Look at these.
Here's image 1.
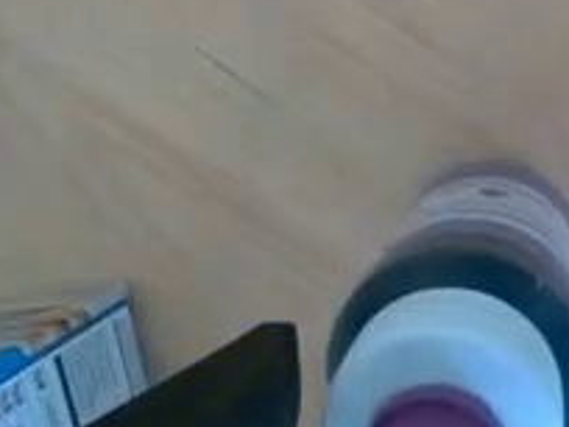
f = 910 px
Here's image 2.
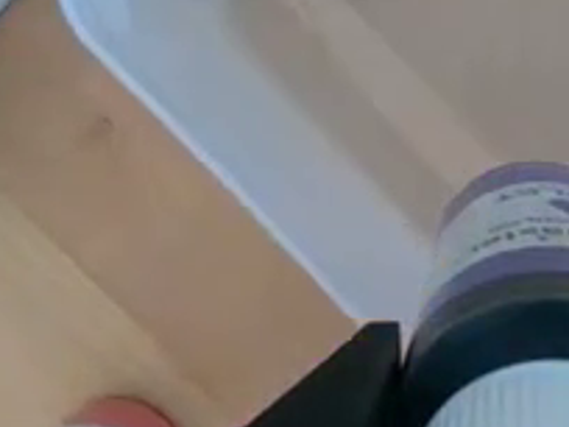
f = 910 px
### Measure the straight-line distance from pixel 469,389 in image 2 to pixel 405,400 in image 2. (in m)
0.01

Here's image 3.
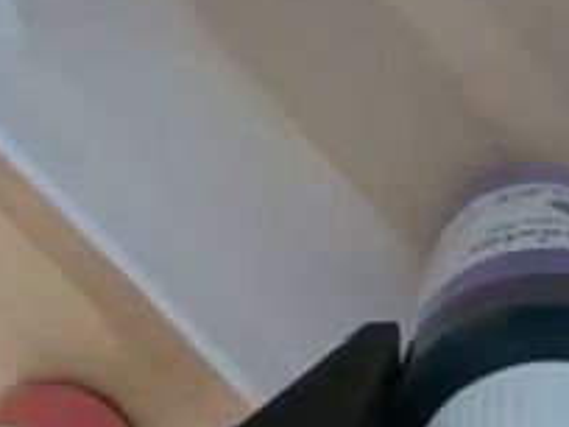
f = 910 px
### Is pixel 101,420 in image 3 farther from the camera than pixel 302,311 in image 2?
no

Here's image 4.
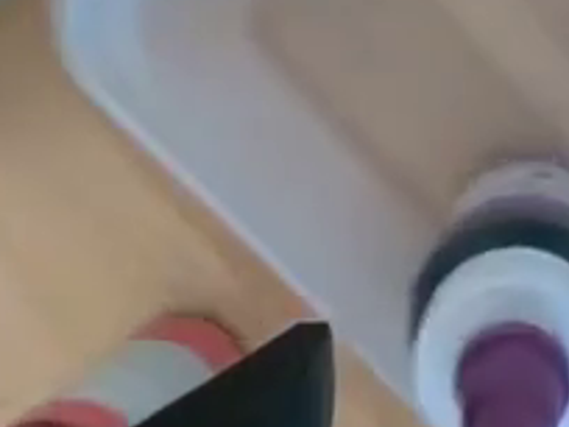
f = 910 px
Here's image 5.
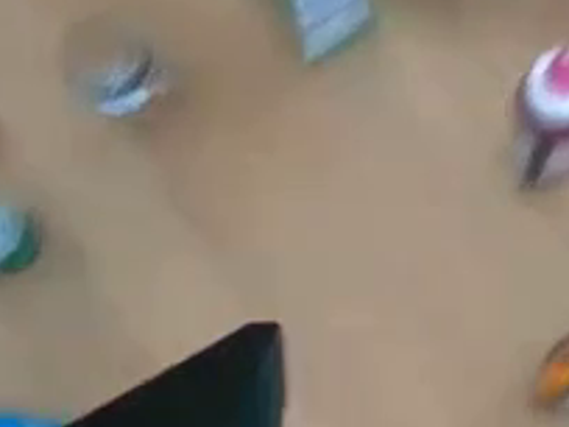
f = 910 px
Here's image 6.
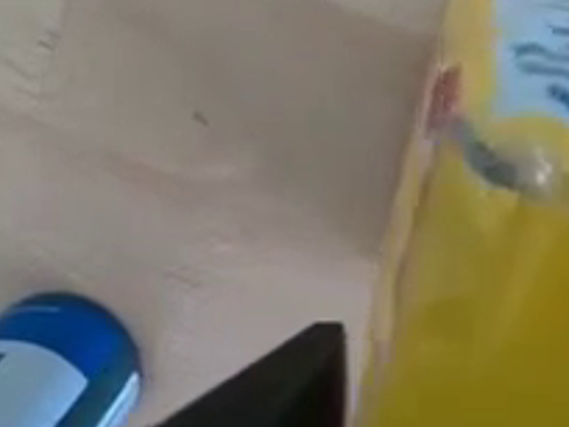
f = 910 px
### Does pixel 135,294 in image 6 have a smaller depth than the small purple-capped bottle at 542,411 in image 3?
no

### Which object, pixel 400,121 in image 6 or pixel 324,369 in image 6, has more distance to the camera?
pixel 400,121 in image 6

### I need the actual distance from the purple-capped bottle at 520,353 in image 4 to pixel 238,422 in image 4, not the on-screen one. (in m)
0.04

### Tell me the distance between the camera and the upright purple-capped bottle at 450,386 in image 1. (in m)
0.10

